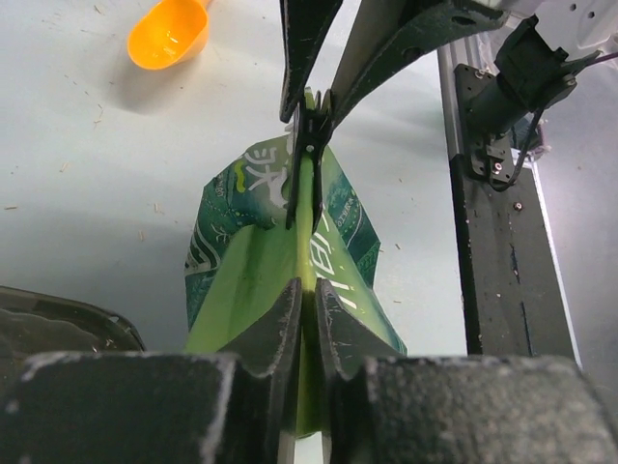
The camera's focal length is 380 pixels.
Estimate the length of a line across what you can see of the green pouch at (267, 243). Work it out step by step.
Physical size ≈ 14.7 cm
Endpoints: (190, 243), (379, 244)
Size in pixels = √((379 − 190)² + (244 − 243)²) = 189 px
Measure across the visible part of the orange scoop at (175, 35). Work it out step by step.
Physical size ≈ 7.4 cm
Endpoints: (129, 35), (207, 35)
Size in pixels = 207 − 129 = 78 px
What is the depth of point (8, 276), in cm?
29.0
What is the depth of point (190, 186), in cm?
36.5
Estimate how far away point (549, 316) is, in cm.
42.6
